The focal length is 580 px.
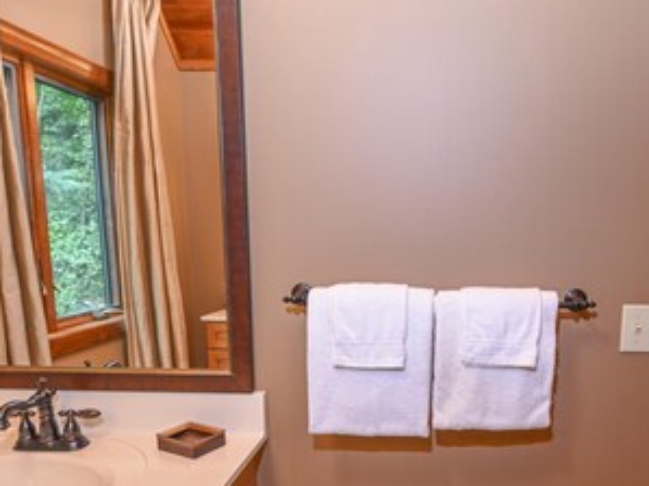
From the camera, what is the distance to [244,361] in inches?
53.0

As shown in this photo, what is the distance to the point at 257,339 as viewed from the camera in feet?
4.47

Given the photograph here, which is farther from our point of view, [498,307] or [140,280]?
[140,280]

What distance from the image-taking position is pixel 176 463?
1204mm

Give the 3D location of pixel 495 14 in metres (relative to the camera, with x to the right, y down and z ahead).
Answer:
(0.36, -0.47, 1.23)

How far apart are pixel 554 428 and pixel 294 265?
0.71 m

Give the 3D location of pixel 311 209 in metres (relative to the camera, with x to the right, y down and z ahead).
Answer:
(-0.02, -0.07, 1.32)

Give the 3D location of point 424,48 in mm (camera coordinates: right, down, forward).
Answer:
(221, -399, 1264)

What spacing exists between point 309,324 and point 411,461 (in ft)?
1.36

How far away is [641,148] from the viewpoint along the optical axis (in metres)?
1.17

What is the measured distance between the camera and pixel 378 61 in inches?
50.6

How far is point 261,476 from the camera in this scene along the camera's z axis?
137 cm

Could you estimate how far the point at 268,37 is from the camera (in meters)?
1.32

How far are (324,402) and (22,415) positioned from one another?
621 millimetres

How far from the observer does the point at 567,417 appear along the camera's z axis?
4.03 ft

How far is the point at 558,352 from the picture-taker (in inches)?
48.5

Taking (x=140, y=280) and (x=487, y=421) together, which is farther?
(x=140, y=280)

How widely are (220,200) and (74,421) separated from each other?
567mm

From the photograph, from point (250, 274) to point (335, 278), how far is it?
0.61 feet

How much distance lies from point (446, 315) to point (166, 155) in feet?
2.28

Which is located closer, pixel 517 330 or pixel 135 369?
pixel 517 330
